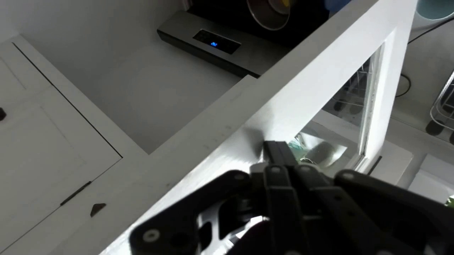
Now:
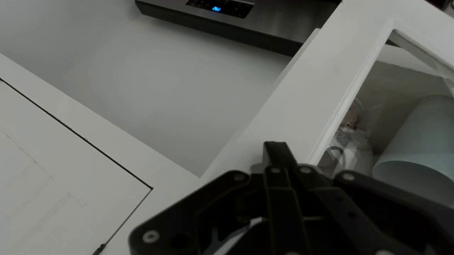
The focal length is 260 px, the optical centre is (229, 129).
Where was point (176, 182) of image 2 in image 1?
[135, 155]
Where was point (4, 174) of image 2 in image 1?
[45, 140]
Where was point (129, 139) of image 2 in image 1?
[117, 129]
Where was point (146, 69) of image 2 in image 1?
[156, 83]
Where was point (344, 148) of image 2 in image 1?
hidden
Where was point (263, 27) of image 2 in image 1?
[243, 63]
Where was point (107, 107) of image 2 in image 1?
[122, 109]
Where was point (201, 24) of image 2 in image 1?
[202, 54]
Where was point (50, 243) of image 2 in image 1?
[63, 177]
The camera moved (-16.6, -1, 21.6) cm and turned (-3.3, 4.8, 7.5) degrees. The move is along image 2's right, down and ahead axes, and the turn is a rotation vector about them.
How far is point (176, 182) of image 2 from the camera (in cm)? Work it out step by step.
Match in image 1: (135, 155)
Lens distortion: small
Without the rotation = (135, 155) rotated by (3.3, -4.8, -7.5) degrees = (114, 154)
Disparity in x = 114 - 176 = -62 px
Pixels from centre = 114 - 229 = -115 px
Depth = (focal length × move right - pixels from centre × move ahead) / disparity = (260 × (-16.6) - (-115) × 21.6) / (-62) = (-4316 - (-2484)) / (-62) = -1832 / (-62) = 29.5 cm
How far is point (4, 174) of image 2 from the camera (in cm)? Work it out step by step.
Match in image 1: (45, 140)
Lens distortion: small
Without the rotation = (45, 140) rotated by (3.3, -4.8, -7.5) degrees = (13, 152)
Disparity in y = 152 - 174 = -22 px
Pixels from centre = 152 - 129 = 23 px
Depth = (focal length × move down - pixels from centre × move ahead) / disparity = (260 × (-1) - 23 × 21.6) / (-22) = (-260 - 496.8) / (-22) = -756.8 / (-22) = 34.4 cm
